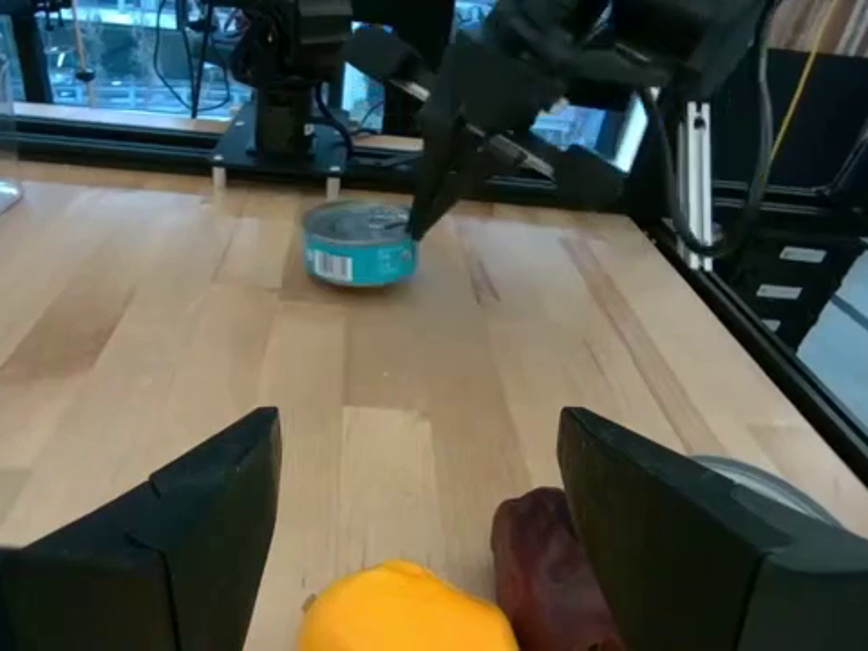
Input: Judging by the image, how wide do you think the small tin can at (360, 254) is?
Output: About 0.080 metres.
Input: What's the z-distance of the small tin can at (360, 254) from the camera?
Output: About 0.414 metres.
